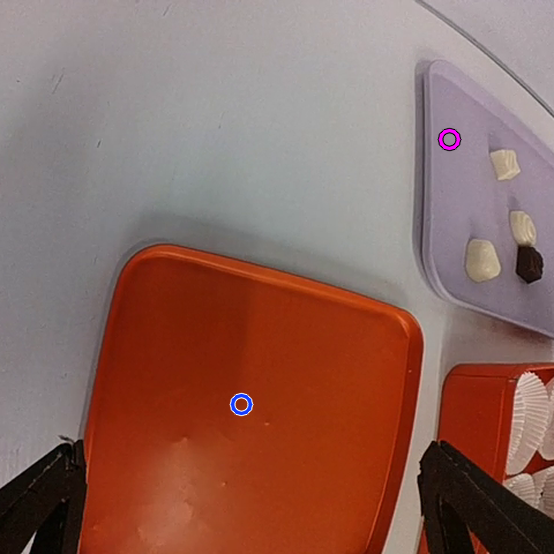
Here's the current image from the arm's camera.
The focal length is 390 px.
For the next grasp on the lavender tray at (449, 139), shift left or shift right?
Right.
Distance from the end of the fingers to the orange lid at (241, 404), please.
10.0 centimeters.
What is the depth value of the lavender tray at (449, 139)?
28.7 centimeters.
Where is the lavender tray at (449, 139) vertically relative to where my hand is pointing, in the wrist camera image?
6.4 centimeters up.
